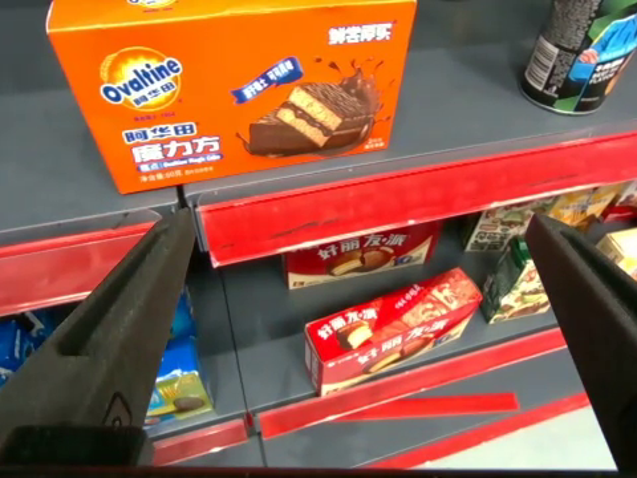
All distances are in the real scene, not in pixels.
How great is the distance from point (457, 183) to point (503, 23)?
0.230 m

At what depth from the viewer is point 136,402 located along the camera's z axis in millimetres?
86

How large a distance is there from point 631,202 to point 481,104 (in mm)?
611

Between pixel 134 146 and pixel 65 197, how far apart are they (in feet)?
0.200

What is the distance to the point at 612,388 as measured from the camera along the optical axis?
8.3 centimetres

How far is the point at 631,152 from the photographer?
13.66 inches

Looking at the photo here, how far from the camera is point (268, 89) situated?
247mm

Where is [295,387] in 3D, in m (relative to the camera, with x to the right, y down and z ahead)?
(-0.033, 0.212, 0.622)

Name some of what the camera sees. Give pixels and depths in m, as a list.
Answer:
- orange box (235, 86): 0.241 m

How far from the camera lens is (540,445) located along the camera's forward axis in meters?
0.997

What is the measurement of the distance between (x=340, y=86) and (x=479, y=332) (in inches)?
21.00

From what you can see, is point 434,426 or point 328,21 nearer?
point 328,21

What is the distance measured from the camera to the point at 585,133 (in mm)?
330

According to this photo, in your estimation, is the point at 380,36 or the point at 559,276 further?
the point at 380,36

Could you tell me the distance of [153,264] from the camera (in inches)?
3.86

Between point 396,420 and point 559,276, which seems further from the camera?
point 396,420

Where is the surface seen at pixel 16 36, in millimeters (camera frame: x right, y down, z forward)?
(-265, -178, 387)

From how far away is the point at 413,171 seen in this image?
302 mm
